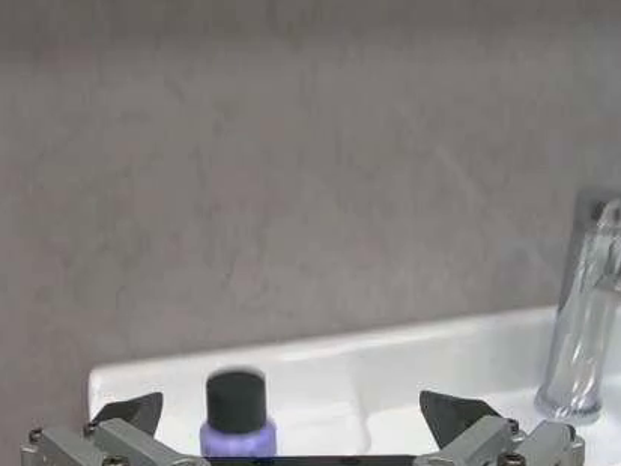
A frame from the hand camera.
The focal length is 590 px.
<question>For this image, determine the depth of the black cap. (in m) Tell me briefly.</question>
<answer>0.325 metres from the camera.</answer>
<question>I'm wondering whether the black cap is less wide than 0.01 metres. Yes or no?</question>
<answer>No.</answer>
